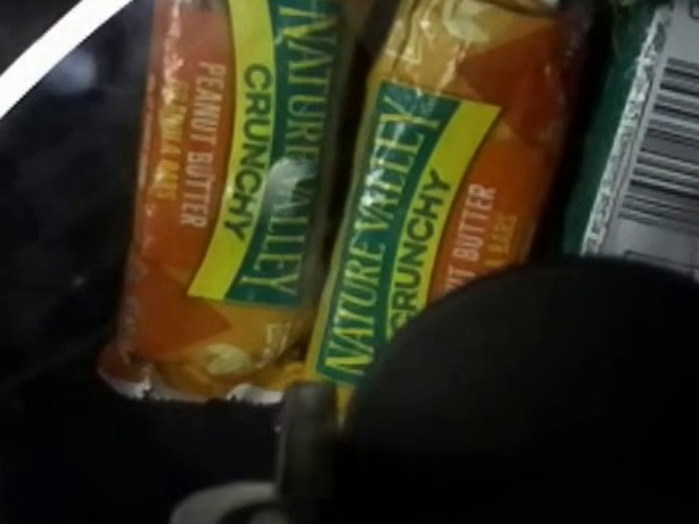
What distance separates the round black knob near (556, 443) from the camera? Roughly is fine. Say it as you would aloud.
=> Fourteen centimetres.
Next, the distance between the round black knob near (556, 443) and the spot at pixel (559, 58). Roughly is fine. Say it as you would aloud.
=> Ten centimetres.
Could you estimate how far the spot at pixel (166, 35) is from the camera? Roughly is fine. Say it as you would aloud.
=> Twenty-three centimetres.
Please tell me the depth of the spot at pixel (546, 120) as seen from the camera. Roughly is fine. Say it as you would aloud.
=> Twenty-two centimetres.
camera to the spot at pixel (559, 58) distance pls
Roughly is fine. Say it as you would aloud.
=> Twenty-two centimetres.
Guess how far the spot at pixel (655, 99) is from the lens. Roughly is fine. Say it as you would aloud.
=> Twenty-two centimetres.
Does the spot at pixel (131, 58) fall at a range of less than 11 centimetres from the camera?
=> No.
